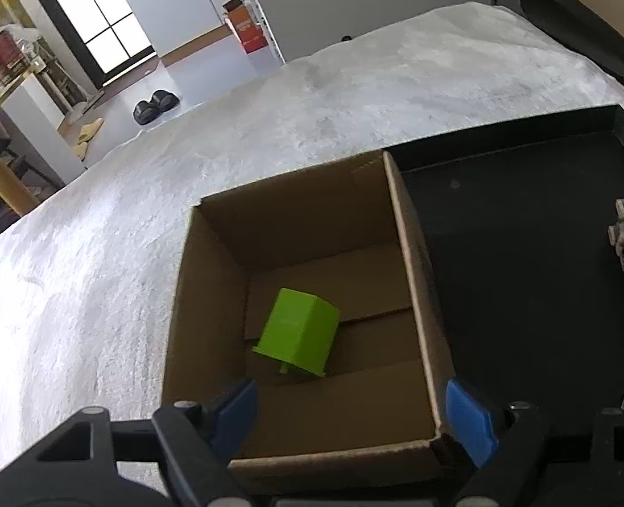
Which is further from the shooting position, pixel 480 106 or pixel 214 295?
pixel 480 106

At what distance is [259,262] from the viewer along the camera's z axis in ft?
1.164

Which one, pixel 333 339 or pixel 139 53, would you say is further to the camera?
pixel 139 53

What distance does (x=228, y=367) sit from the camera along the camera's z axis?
29.4 cm

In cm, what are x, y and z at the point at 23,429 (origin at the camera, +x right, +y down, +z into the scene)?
(-34.2, 19.3, 37.9)

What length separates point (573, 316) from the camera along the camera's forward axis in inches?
9.86

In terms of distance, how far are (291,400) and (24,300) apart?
0.514 m

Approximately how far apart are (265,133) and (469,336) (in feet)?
1.290

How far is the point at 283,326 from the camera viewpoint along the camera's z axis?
10.56 inches

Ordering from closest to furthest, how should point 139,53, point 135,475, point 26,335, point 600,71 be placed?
point 135,475
point 600,71
point 26,335
point 139,53

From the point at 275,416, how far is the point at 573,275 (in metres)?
0.238

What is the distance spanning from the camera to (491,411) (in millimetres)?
93

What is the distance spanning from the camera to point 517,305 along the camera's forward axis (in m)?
0.272

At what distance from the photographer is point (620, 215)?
24.3cm

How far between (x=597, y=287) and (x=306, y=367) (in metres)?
0.214

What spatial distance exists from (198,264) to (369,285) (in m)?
0.126

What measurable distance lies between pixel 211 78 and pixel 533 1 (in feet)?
5.524

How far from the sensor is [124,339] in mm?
395

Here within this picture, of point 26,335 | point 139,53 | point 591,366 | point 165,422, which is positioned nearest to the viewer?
point 165,422

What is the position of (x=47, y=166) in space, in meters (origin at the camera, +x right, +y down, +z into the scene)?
(-1.122, -0.383, 1.525)

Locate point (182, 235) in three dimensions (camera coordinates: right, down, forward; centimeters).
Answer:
(-14.8, -2.1, 47.2)

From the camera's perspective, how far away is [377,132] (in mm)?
462

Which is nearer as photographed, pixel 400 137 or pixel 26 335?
pixel 400 137
